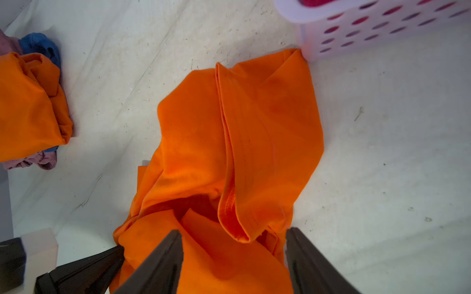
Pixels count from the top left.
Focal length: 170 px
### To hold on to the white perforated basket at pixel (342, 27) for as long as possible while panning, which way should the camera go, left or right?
right

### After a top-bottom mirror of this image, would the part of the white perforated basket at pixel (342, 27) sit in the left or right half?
right

